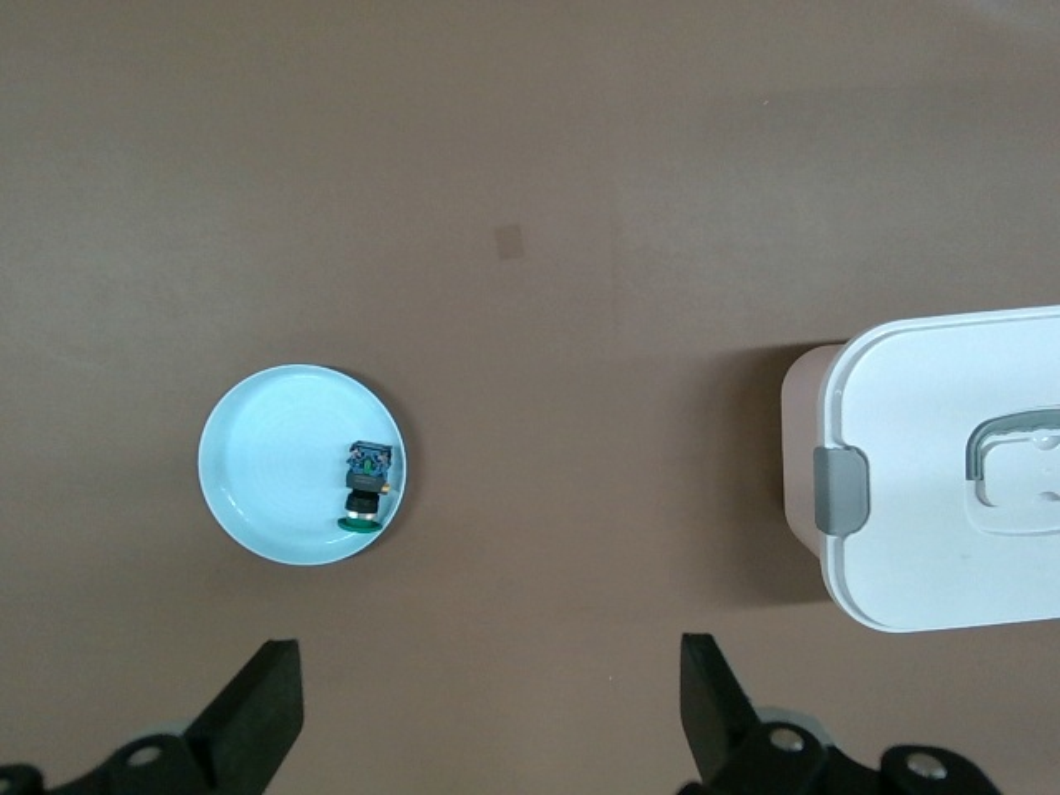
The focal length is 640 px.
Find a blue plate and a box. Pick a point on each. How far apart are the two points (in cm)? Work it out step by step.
Blue plate: at (274, 464), depth ≈ 59.0 cm
Box: at (944, 481), depth ≈ 46.6 cm
Gap in the image plane ≈ 54.1 cm
Depth gap = 59.0 - 46.6 = 12.4 cm
Straight-line distance = sqrt(gap in the image plane^2 + depth gap^2) = sqrt(54.1^2 + 12.4^2) = 55.5 cm
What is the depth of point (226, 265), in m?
0.572
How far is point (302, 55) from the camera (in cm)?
55.5
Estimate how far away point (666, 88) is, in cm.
57.3
